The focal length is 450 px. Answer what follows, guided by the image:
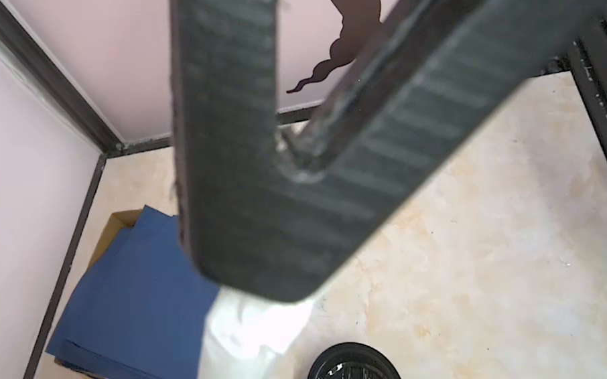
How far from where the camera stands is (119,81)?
2.424 feet

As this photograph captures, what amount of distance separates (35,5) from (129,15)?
0.492 feet

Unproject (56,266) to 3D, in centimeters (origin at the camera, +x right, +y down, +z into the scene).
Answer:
(-42.9, 12.8, 71.6)

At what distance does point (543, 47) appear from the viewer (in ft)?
0.164

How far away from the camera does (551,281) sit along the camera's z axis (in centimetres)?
50.3

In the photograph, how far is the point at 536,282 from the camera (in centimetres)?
50.6

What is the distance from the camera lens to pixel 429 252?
545mm

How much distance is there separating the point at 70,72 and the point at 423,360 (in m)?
0.667

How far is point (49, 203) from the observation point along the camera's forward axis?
71.7cm

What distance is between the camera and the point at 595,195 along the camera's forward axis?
53.7 cm

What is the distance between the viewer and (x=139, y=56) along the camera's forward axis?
0.696m

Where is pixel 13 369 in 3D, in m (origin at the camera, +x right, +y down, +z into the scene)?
(-0.436, 0.256, 0.611)

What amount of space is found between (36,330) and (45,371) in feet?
0.342

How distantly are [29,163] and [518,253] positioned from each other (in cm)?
70.3

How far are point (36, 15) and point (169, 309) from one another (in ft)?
1.571

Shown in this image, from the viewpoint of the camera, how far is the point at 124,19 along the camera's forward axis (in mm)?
638

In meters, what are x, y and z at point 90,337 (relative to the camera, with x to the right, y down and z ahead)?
(-0.256, 0.168, 0.506)

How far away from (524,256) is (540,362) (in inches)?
3.88
